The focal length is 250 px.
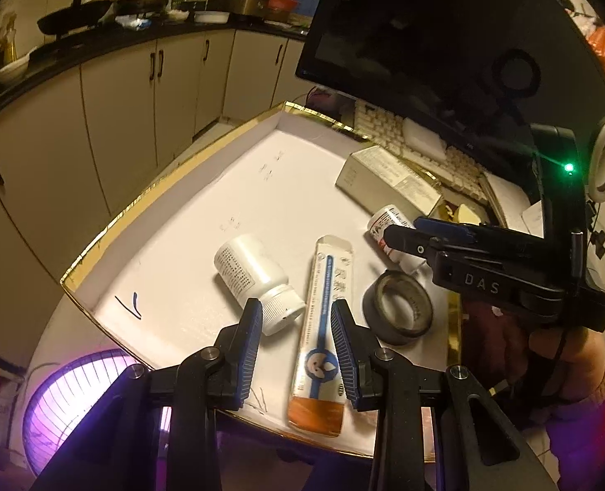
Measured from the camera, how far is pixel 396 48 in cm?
28.2

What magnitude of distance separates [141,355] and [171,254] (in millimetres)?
70

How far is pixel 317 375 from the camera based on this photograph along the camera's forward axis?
117 millimetres

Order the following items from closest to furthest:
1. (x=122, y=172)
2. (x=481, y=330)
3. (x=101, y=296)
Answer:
(x=101, y=296) < (x=481, y=330) < (x=122, y=172)

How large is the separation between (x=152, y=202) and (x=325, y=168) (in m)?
0.193

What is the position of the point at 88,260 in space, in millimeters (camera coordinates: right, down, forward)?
(-108, 7, 96)

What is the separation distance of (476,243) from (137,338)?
9.50 inches

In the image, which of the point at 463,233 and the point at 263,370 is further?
the point at 463,233

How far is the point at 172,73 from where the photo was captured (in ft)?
2.721

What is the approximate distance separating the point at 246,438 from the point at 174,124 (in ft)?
4.398

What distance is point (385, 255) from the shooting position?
0.221 m

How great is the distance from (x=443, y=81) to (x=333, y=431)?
18.42 inches

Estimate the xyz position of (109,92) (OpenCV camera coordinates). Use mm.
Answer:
(-632, -512, 544)

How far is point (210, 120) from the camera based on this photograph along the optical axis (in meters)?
1.440

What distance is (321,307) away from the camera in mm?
144

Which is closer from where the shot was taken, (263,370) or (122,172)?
(263,370)

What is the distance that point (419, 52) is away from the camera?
27.9 centimetres

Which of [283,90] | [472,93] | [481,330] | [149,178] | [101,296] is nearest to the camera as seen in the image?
[101,296]

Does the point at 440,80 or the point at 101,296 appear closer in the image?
the point at 101,296

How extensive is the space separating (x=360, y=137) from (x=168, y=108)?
3.540ft

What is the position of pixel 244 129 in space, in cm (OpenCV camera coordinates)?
(-5.3, -10.9, 21.7)

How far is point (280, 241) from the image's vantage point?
7.59 inches

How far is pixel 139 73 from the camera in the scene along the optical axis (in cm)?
63.4
